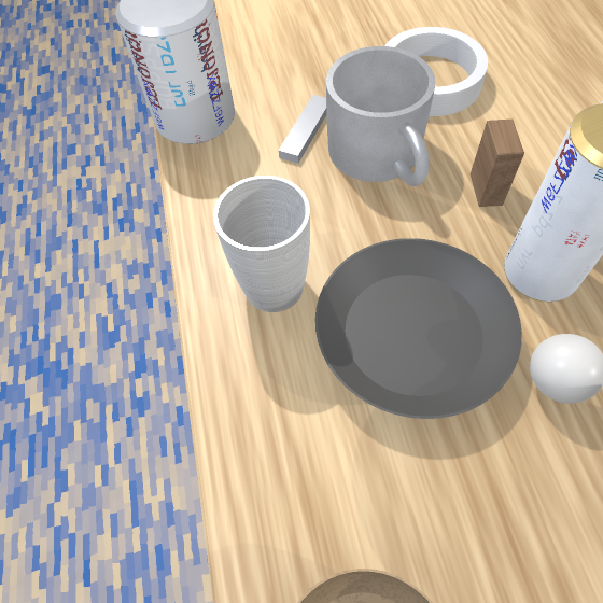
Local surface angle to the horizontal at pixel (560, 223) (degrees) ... 90
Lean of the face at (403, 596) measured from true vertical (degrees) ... 25
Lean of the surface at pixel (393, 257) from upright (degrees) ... 49
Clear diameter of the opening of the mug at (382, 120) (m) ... 0.072
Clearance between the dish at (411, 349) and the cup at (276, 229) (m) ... 0.014
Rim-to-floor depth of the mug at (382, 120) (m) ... 0.065
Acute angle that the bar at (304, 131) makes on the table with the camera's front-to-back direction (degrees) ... 28
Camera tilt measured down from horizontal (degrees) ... 60
